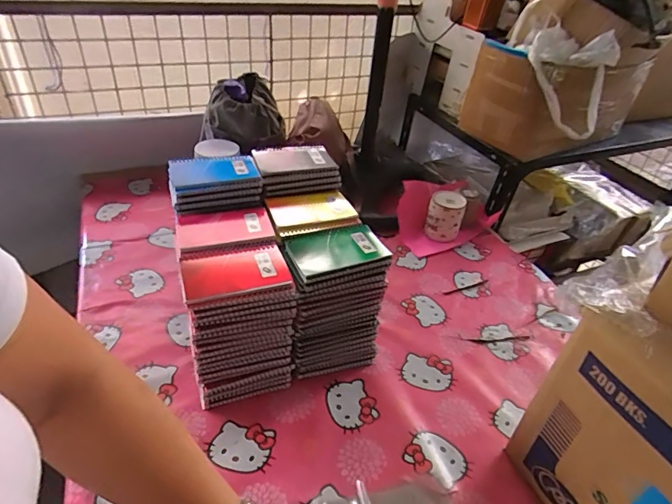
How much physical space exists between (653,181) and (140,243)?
1660 mm

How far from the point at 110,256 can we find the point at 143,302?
16.6cm

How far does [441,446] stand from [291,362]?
0.248 m

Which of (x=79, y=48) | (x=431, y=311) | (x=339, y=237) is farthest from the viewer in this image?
(x=79, y=48)

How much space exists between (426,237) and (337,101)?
55.4 cm

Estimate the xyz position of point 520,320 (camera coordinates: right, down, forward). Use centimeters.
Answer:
(35.5, 13.2, 84.5)

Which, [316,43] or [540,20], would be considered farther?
[316,43]

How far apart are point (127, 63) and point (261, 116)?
33.1 centimetres

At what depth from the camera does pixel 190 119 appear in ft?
3.667

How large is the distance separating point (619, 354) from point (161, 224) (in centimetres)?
87.3

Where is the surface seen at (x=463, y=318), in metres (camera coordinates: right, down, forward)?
(0.244, 0.127, 0.841)

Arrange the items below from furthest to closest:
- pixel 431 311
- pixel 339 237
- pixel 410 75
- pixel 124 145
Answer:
1. pixel 410 75
2. pixel 124 145
3. pixel 431 311
4. pixel 339 237

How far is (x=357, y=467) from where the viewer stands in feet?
1.965

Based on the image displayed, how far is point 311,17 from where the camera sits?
3.699 feet

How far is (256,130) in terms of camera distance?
1003 millimetres

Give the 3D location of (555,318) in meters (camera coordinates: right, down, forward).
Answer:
(0.423, 0.127, 0.846)

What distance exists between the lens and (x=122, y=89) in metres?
1.039

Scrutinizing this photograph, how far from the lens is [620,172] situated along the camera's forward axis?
160.1 centimetres

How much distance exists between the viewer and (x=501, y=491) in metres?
0.591

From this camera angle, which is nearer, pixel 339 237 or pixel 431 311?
pixel 339 237

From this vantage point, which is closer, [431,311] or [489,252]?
[431,311]

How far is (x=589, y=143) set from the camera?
1.159 metres

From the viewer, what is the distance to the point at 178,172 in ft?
2.220
